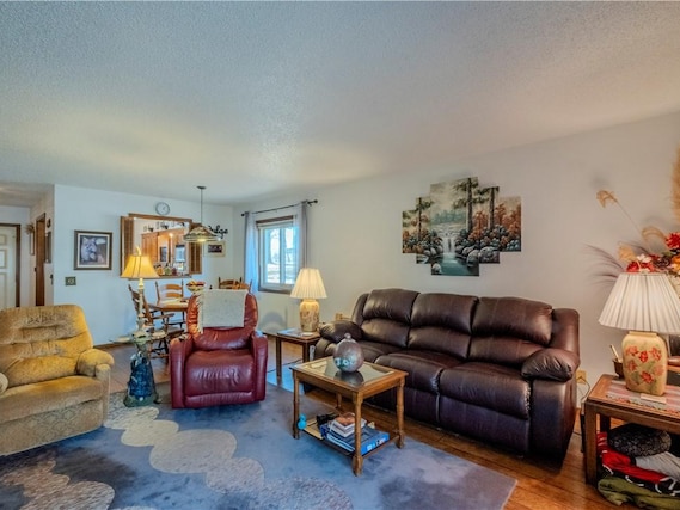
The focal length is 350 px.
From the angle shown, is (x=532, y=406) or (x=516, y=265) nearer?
(x=532, y=406)

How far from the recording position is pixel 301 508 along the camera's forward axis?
6.04 ft

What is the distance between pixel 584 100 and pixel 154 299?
6169 mm

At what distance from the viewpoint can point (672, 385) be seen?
2445 millimetres

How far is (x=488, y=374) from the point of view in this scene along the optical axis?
2568 mm

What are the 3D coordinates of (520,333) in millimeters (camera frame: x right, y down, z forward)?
(1462, 643, 2901)

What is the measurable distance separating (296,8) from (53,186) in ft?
16.7

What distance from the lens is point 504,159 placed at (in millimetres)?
3558

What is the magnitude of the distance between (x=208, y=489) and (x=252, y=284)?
179 inches

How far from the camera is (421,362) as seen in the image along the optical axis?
2858mm

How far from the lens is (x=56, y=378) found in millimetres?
2627

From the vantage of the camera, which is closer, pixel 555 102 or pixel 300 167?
pixel 555 102

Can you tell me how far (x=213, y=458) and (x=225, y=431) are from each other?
366 mm

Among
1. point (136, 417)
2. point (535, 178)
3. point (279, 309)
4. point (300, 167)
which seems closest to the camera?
point (136, 417)

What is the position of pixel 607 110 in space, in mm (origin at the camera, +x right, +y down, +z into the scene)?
(1976, -1071, 2668)

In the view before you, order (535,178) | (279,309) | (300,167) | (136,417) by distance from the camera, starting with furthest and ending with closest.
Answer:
1. (279,309)
2. (300,167)
3. (535,178)
4. (136,417)

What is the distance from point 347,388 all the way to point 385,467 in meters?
0.55

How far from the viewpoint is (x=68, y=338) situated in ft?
9.50

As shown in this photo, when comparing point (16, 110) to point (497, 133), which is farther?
point (497, 133)

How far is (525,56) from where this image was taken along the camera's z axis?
1.93 metres

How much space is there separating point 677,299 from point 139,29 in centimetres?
316

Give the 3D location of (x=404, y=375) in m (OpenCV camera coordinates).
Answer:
(0.46, 0.87, 2.54)

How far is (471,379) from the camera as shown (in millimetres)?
2569
